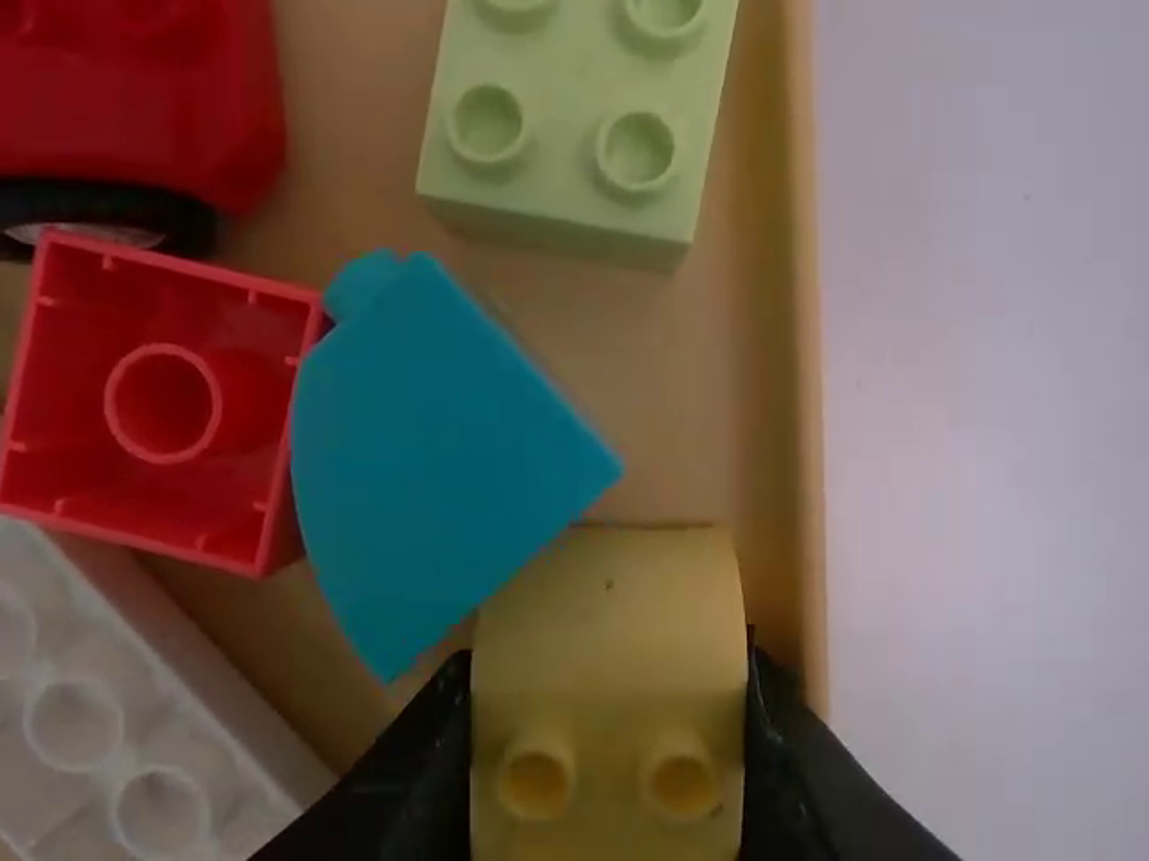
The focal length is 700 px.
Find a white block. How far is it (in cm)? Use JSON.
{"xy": [142, 772], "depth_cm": 9.0}
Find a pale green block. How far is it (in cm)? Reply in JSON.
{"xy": [575, 135], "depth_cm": 7.8}
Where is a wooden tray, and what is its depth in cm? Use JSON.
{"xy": [810, 359], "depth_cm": 9.6}
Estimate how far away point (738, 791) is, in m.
0.080
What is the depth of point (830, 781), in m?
0.061
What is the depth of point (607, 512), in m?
0.099
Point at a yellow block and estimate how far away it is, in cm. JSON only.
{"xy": [609, 619], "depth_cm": 8.2}
